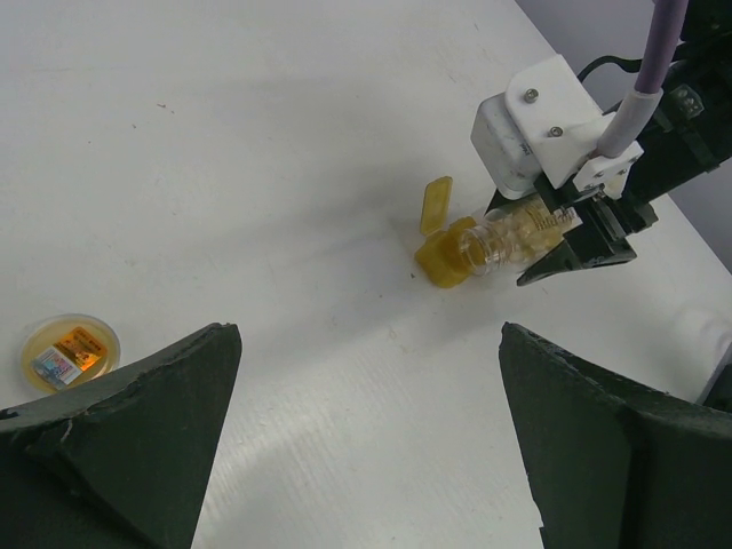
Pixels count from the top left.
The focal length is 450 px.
**Question:** Between the bottle located at <515, 235> and the round yellow cap located at <69, 351>, what's closest to the camera?
**Answer:** round yellow cap

**Question:** Given 200 mm, is the point at <588, 426> nearer the camera than that? True or false?
**Answer:** true

**Question:** Tell me the distance between the camera and the point at <22, 22>. (in millimeters)
**Answer:** 281

**Question:** Quick sanity check: the point at <569, 318> more than 170 mm out from the camera? True or false?
**Answer:** true

**Question:** For this image, is the camera closer to the point at <472, 56> or not, when compared with the point at <148, 347>? True or false?
**Answer:** false

**Question:** How far is the point at <192, 100> from me, looking through this camera? (in millimeters)
**Answer:** 315

**Question:** Quick check: how far is the bottle located at <515, 235> from the point at <472, 56>? (in millimeters)
**Answer:** 329

